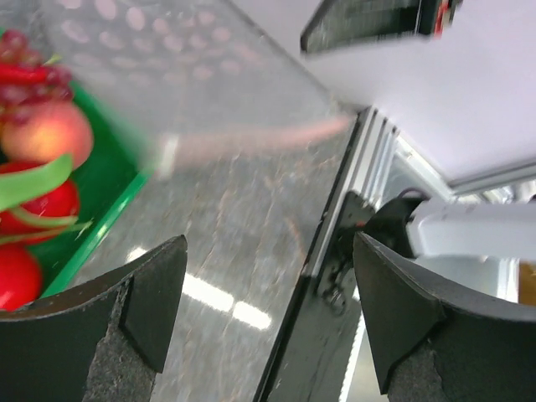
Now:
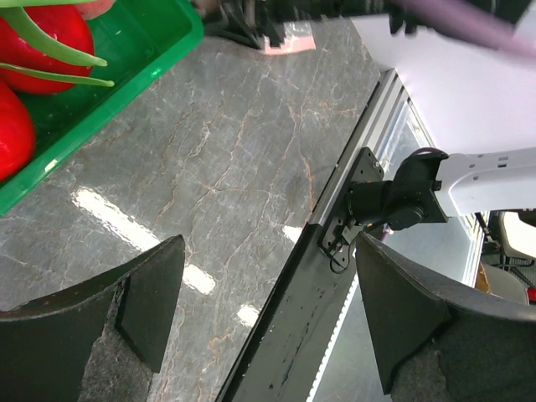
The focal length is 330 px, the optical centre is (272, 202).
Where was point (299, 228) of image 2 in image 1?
[292, 283]
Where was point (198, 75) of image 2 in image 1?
[173, 178]
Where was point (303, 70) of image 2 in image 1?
[274, 140]
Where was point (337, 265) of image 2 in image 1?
[338, 310]
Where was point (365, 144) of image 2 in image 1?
[351, 187]
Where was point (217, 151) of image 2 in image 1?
[200, 236]
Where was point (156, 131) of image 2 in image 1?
[143, 234]
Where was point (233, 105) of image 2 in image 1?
[209, 192]
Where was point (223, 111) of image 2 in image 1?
[200, 201]
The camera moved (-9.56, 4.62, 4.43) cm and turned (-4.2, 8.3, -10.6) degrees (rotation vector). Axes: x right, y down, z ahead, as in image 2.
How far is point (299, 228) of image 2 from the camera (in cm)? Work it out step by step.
Same point in image 1: (292, 283)
Lens distortion: small
Corrected for the turn = (292, 283) rotated by (4.2, -8.3, 10.6) degrees = (232, 256)
Parallax in x = 232 - 299 = -67 px
Pixels from centre = 232 - 272 = -40 px
Depth = (focal length * move right - pixels from centre * move ahead) / parallax = (330 * (-9.56) - (-40) * 4.43) / (-67) = (-3154.8 - (-177.2)) / (-67) = -2977.6 / (-67) = 44.4 cm
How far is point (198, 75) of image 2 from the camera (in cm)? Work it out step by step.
Same point in image 1: (173, 178)
Lens distortion: small
Corrected for the turn = (173, 178) rotated by (4.2, -8.3, 10.6) degrees = (126, 128)
Parallax in x = 126 - 198 = -72 px
Pixels from centre = 126 - 272 = -146 px
Depth = (focal length * move right - pixels from centre * move ahead) / parallax = (330 * (-9.56) - (-146) * 4.43) / (-72) = (-3154.8 - (-646.78)) / (-72) = -2508.02 / (-72) = 34.8 cm
